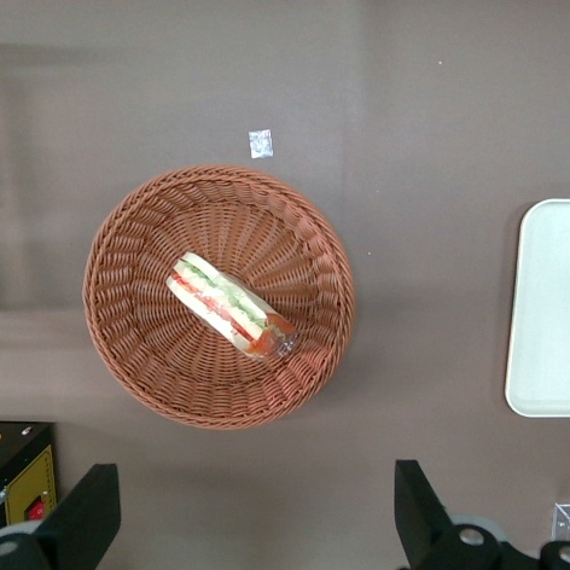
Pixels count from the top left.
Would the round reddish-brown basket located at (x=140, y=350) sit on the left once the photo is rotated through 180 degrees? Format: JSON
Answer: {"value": "no"}
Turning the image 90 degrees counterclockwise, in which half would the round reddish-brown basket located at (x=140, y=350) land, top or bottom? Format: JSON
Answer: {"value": "bottom"}
